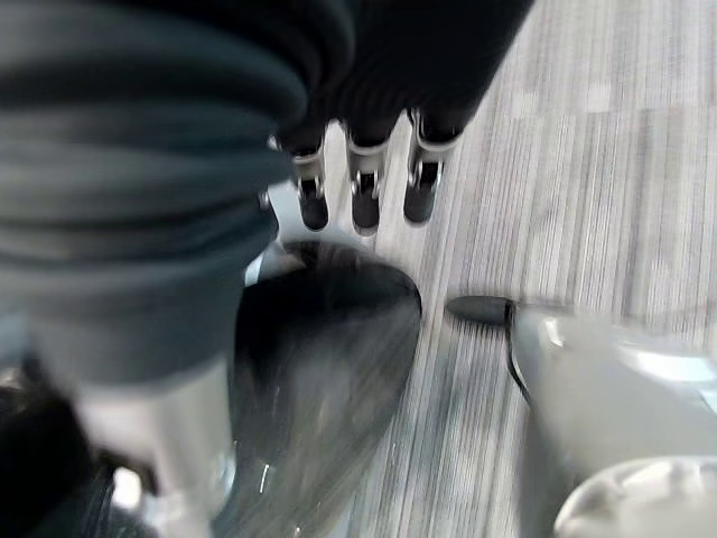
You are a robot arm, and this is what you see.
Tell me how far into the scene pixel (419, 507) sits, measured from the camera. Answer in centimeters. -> I'd estimate 59.8 centimeters.
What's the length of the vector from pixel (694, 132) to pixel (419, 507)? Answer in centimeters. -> That's roughly 71.5 centimeters.
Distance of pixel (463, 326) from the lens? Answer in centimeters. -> Around 60.0 centimeters.
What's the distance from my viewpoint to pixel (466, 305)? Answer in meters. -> 0.596 meters or so.
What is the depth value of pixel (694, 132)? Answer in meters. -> Roughly 0.508 meters from the viewpoint.
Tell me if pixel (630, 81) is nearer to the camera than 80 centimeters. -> Yes.
